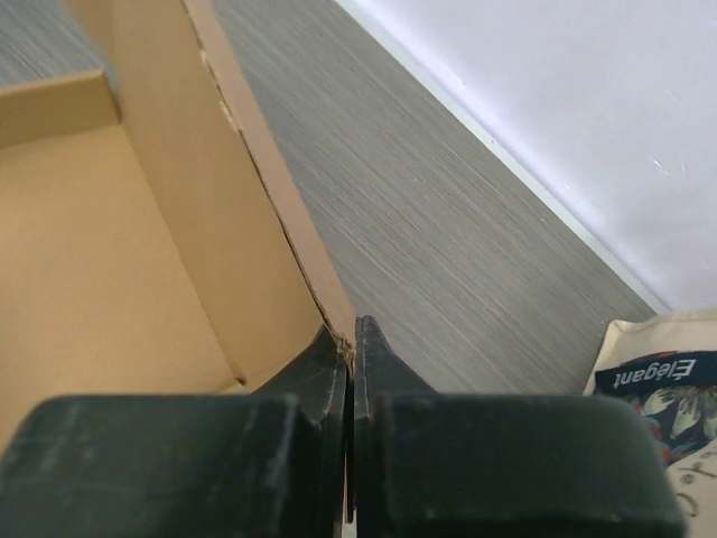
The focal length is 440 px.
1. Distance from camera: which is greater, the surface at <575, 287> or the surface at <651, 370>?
The surface at <575, 287>
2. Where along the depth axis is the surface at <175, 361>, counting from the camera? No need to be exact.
14 inches
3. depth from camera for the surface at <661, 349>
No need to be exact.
15 inches
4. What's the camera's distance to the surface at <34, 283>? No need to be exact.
13 inches
